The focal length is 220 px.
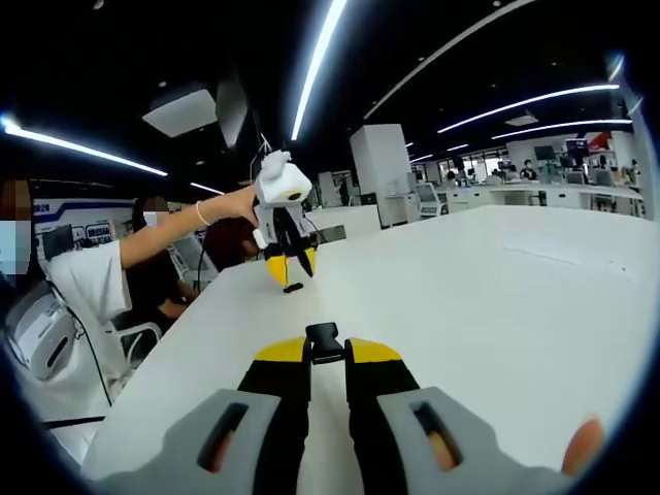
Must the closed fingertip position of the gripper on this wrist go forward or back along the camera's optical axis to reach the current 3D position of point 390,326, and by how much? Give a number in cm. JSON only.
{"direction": "forward", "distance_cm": 6.3}

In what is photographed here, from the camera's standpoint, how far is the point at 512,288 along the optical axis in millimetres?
178

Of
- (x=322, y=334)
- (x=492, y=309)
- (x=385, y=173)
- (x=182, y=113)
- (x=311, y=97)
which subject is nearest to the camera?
(x=322, y=334)

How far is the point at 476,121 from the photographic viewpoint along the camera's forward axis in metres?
3.79

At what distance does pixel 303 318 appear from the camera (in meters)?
0.24

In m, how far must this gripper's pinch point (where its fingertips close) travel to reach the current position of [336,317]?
0.10

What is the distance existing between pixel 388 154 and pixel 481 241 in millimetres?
4862

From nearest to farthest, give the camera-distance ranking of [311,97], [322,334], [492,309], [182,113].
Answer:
[322,334]
[492,309]
[182,113]
[311,97]

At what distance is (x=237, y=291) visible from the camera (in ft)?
1.26

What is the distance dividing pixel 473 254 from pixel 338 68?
11.005 ft

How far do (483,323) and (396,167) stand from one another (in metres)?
5.07

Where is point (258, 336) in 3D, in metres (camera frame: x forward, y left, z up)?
(0.214, 0.077, -0.098)

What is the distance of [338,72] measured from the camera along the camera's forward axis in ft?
8.19

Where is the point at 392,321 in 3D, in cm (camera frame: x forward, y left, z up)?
(19.7, -6.2, -7.3)

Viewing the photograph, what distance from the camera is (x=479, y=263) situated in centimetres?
27.1

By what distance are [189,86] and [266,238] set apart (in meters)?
2.73

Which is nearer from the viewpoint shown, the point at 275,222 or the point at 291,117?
the point at 275,222

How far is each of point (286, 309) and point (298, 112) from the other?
4.04 metres

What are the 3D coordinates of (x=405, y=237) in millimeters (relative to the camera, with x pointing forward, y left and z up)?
(543, -201, 25)

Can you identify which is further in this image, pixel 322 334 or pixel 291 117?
pixel 291 117

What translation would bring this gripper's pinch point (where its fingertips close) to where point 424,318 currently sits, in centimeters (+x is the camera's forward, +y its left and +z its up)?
(5.9, -8.0, -1.3)

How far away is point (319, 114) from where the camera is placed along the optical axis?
12.860 feet

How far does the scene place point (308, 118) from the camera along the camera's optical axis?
157.17 inches

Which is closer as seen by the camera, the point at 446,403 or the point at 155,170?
the point at 446,403

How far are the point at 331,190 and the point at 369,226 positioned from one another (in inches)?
153.73

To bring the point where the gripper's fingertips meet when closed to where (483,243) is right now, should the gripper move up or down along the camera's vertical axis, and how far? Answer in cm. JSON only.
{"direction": "up", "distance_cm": 6.2}

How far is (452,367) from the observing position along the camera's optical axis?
0.379 feet
